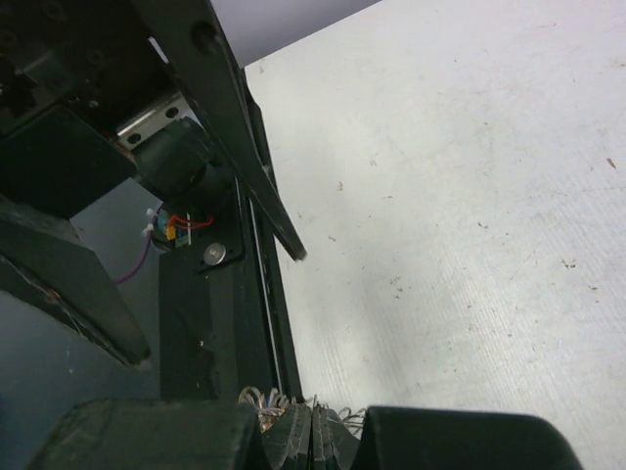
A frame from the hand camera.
estimated 3D distance, pixel column 22, row 129 to pixel column 277, row 324 - 305 millimeters
estimated depth of pixel column 18, row 402 - 470 millimeters
measured depth of pixel column 459, row 137 - 410 millimeters
nearer to lens (pixel column 277, row 324 / pixel column 96, row 30) - Pixel column 96, row 30
pixel column 83, row 21 camera range - 117 millimeters
pixel column 96, row 30 to pixel column 184, row 39 dist - 39 millimeters
camera depth of pixel column 22, row 129 - 124 millimeters
range pixel column 83, row 21 to pixel column 459, row 137 - 374 millimeters
